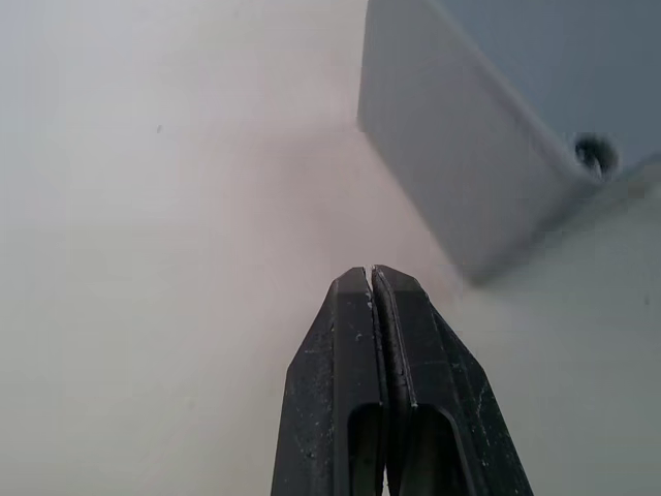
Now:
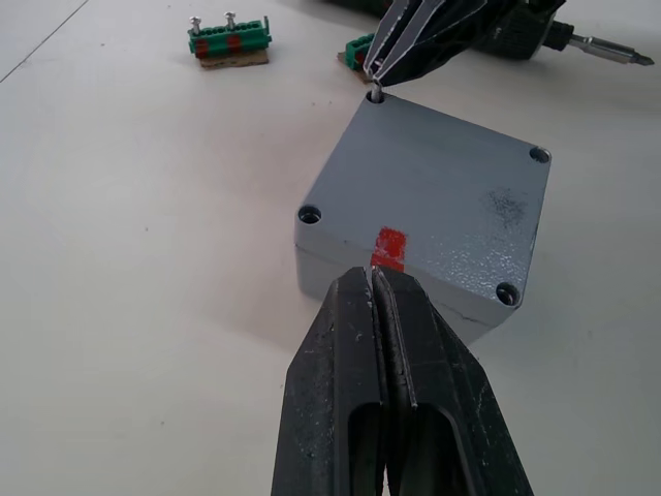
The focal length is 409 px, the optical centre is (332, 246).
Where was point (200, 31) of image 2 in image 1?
out of view
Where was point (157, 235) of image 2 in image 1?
[172, 108]
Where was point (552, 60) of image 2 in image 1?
out of view
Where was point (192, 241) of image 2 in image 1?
[222, 117]
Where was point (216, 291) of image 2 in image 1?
[259, 185]
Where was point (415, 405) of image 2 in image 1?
on the gripper
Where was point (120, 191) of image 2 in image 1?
[117, 53]
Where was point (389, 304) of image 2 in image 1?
on the gripper
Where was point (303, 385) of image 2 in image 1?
on the gripper
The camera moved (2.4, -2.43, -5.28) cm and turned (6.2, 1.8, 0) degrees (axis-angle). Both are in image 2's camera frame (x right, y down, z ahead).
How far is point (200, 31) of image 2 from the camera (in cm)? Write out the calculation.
Same point in image 1: out of view, so can't triangulate
Depth ≈ 23.5 cm
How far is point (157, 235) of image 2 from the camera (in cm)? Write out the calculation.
Same point in image 1: (172, 108)
Lens distortion: small
Without the rotation = (172, 108) rotated by (-6.2, -1.8, 0) degrees = (162, 154)
Parallax in y = 154 - 235 = -81 px
Pixels from centre = 154 - 246 = -92 px
Depth = (focal length · move down - pixels from centre · move ahead) / parallax = (409 · (-2.43) - (-92) · (-5.28)) / (-81) = (-993.87 - 485.76) / (-81) = -1479.63 / (-81) = 18.3 cm
